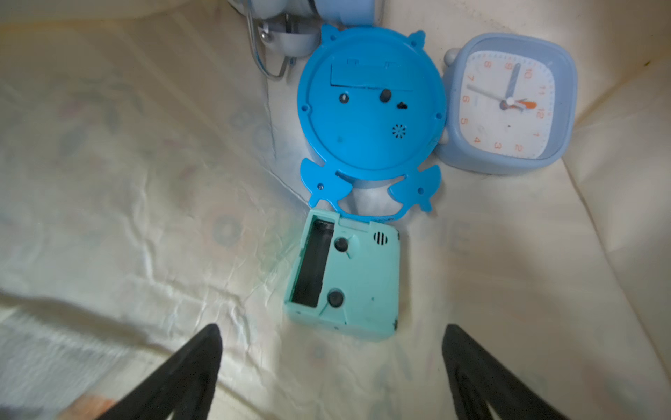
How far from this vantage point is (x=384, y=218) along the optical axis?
162mm

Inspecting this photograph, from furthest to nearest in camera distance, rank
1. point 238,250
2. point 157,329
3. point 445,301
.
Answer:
point 445,301
point 238,250
point 157,329

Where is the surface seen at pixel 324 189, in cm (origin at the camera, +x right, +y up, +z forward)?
(-0.5, 1.0, 16.0)

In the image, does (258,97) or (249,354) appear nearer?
(249,354)

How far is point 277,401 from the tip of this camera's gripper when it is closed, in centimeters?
7.1

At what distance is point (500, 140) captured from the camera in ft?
0.593

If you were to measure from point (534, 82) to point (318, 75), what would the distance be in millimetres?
165

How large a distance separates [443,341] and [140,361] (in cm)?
14.4

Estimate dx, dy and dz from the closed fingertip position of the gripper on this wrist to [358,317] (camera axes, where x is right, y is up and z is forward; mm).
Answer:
(13, -5, 30)

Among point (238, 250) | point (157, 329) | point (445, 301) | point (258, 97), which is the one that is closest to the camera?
point (157, 329)

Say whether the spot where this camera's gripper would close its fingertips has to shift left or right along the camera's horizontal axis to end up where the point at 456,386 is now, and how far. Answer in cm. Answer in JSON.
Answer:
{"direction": "right", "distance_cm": 4.5}

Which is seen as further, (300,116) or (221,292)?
(300,116)

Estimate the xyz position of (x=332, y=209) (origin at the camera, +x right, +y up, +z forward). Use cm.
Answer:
(0.0, -0.2, 17.5)

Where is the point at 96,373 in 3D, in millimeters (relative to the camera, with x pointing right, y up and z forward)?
(-106, -70, 105)

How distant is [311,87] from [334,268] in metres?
0.121

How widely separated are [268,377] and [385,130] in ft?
0.535

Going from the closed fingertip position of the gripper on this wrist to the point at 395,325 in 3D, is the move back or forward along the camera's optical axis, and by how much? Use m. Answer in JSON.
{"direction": "forward", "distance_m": 0.030}

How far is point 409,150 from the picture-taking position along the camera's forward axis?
6.41 inches

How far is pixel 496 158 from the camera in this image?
0.566 ft

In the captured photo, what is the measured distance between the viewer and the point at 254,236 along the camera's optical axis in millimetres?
154

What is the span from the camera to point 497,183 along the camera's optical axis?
0.202 metres

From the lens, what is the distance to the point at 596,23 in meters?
0.172

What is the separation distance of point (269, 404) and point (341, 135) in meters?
0.160

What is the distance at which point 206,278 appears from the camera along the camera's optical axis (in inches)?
5.25

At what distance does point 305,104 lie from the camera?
0.545 feet

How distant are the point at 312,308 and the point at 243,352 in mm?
53
